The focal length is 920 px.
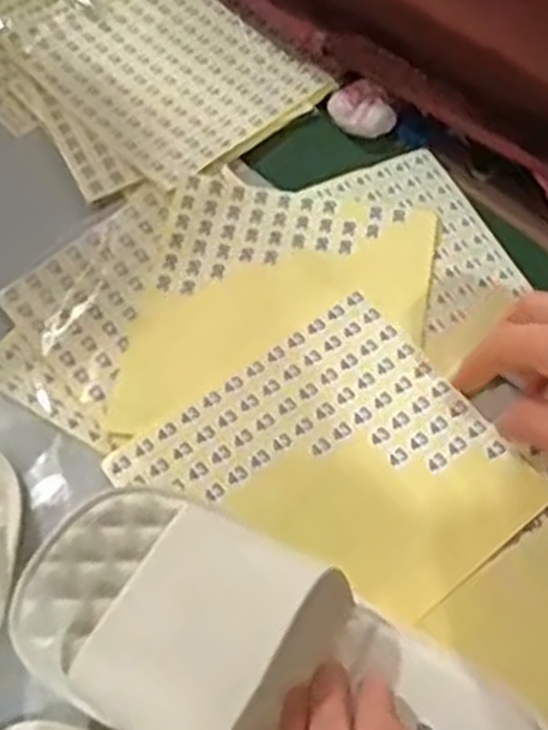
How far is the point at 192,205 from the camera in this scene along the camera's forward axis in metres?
0.548

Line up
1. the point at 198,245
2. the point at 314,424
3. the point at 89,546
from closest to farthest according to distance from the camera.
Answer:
the point at 89,546, the point at 314,424, the point at 198,245

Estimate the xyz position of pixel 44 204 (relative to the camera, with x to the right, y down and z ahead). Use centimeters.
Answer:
(-14.1, -10.0, 56.7)

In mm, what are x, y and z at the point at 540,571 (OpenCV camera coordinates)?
(128, 97, 447)

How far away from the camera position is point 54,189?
1.870 feet

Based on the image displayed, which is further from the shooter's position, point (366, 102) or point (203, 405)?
point (366, 102)

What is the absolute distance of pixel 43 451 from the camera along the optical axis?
0.487m

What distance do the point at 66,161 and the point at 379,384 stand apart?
0.819 feet

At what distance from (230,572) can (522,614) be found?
0.149m

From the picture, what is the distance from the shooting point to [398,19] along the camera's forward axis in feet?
1.745

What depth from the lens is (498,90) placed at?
50.1cm

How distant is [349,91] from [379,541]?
0.294 m

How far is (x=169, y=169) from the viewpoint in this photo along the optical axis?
1.839ft

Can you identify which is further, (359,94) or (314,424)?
(359,94)

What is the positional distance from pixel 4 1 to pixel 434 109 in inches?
13.24

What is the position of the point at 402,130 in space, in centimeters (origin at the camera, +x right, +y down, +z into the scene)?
(8.4, -15.4, 58.3)

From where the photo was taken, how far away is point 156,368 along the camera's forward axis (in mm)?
502

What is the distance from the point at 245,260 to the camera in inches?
20.97

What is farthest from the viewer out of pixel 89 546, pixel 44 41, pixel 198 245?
pixel 44 41

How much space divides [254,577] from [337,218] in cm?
23.4

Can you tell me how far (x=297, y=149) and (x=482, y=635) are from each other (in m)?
0.309

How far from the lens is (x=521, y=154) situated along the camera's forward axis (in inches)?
19.89

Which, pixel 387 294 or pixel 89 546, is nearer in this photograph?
pixel 89 546
